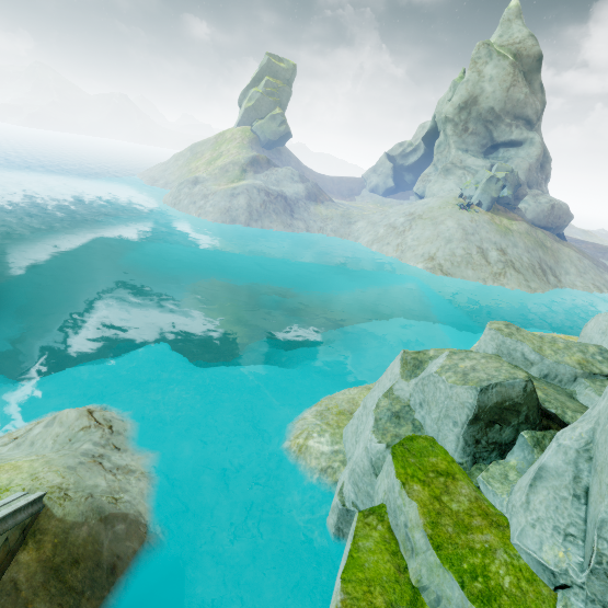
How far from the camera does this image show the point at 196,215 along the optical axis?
42.2 metres

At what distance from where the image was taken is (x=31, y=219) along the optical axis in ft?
183

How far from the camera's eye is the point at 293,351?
21.2 metres

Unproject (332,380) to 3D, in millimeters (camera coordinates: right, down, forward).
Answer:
(1283, 3425, 15911)

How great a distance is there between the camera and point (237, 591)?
7.88 meters

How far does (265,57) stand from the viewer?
6427 cm

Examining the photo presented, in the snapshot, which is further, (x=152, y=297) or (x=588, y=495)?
(x=152, y=297)

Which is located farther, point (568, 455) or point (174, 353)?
point (174, 353)

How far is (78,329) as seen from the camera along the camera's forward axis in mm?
27319

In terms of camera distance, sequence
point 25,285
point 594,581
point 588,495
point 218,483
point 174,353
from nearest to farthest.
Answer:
1. point 594,581
2. point 588,495
3. point 218,483
4. point 174,353
5. point 25,285

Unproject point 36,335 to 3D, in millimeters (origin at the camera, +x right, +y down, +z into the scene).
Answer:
(-19266, 2241, 25379)

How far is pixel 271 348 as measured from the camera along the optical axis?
2231 cm

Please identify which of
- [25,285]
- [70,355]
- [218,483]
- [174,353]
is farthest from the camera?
[25,285]

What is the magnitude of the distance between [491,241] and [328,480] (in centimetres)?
3543

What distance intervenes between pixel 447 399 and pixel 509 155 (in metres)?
52.2

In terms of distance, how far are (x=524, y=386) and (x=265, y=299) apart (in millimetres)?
26377

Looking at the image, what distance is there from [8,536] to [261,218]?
3920 cm

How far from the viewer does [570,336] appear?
76.2ft

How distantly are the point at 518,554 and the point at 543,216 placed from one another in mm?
47418

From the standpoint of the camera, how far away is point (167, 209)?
45.7 metres

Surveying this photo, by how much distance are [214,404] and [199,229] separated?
3084cm

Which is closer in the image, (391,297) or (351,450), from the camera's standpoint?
(351,450)

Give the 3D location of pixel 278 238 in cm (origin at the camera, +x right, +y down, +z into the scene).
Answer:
(-296, -780, 4100)
